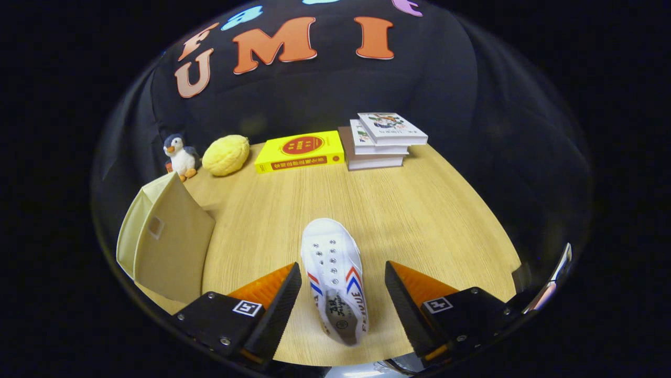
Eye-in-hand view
Need to know if the yellow book located at (300, 151) is further from the camera than pixel (303, 295).
yes
Compared with pixel (339, 291), is the tabletop located at (420, 210) closer to the camera?
no
How far does the camera sit from the white shoe located at (335, 278)?
0.187 m
